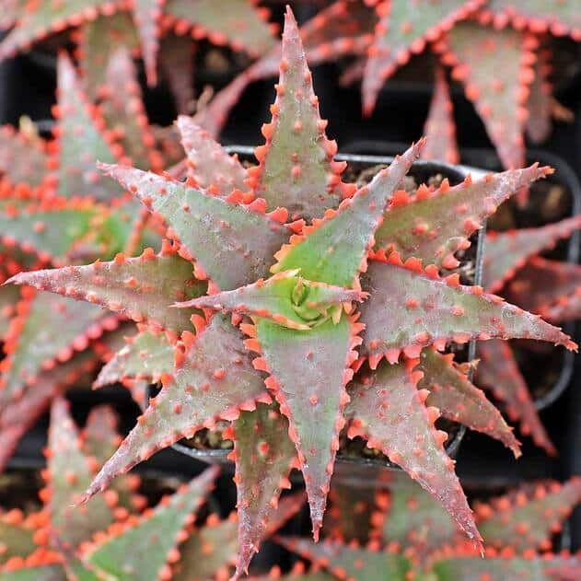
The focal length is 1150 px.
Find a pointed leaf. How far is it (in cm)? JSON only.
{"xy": [310, 396], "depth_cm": 20.4}
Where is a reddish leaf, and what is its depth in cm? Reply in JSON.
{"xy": [296, 141], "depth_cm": 21.8}
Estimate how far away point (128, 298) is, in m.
0.218
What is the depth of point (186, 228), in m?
0.209
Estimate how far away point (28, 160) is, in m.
0.317
